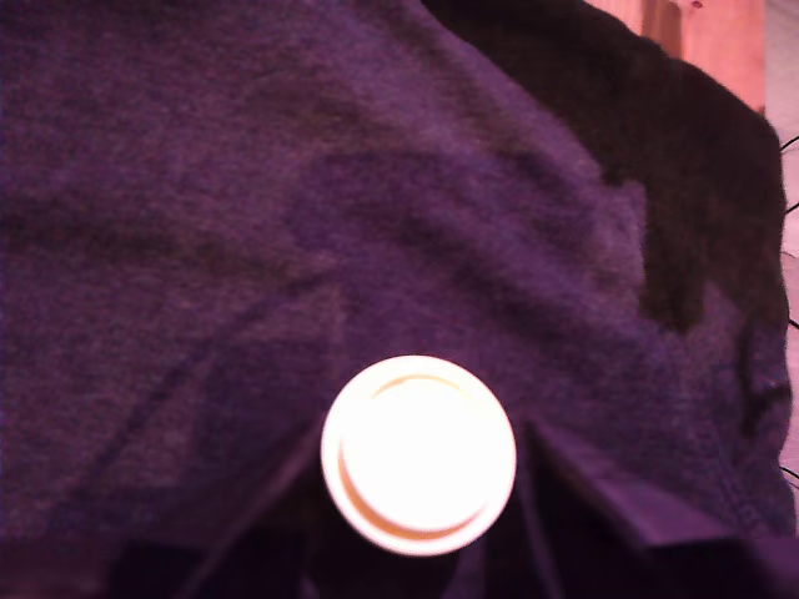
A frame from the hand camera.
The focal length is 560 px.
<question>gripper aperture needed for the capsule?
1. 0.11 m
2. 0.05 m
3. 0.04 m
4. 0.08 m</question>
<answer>3</answer>
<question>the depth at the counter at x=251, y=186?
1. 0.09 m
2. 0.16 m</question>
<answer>2</answer>
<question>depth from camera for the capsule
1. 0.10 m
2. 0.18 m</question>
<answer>1</answer>
